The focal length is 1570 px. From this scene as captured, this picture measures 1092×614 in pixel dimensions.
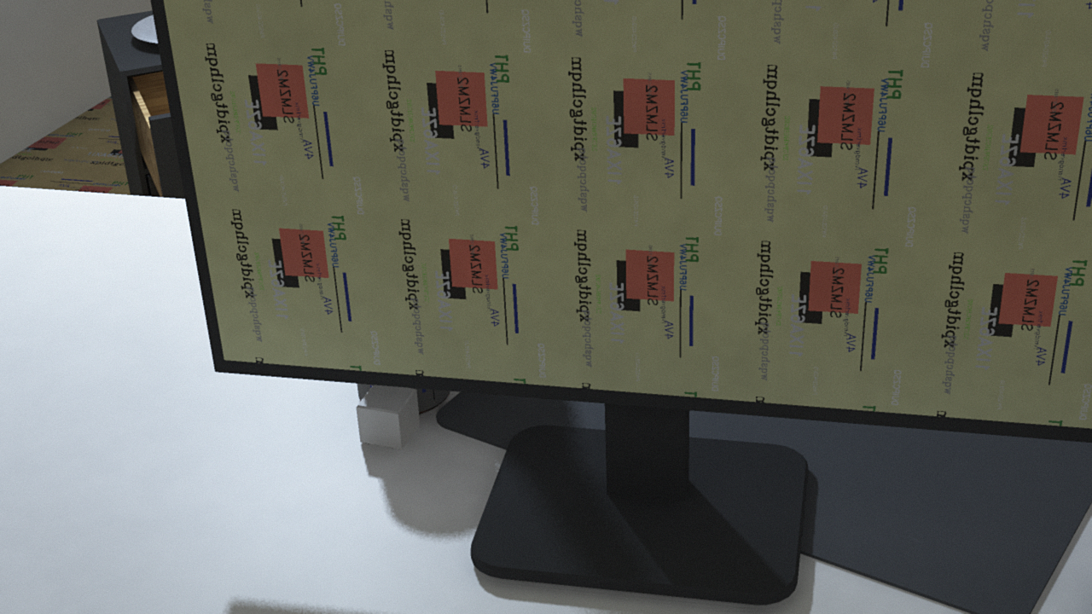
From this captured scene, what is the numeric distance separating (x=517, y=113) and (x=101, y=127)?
128.92 inches

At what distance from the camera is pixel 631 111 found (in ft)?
3.093

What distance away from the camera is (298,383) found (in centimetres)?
126.9

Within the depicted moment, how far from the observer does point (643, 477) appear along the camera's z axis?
1093 mm

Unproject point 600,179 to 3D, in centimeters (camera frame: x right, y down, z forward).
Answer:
(3.3, -7.9, 97.0)

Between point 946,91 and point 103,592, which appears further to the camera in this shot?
point 103,592

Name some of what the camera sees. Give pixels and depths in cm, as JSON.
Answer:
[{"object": "cube", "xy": [388, 416], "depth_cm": 117.0}]

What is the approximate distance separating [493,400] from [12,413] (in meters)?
0.383

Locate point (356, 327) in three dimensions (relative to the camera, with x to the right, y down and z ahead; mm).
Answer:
(-129, 14, 1064)

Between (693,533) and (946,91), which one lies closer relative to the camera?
(946,91)

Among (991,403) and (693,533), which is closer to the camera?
(991,403)

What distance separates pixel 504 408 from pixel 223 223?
0.946ft

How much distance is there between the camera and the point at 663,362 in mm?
1029

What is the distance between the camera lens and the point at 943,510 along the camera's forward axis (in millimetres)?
1092

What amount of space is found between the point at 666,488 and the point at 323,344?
0.257m

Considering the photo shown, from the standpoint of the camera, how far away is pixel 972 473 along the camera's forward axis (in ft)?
3.697

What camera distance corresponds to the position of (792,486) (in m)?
1.106

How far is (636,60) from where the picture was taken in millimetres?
926
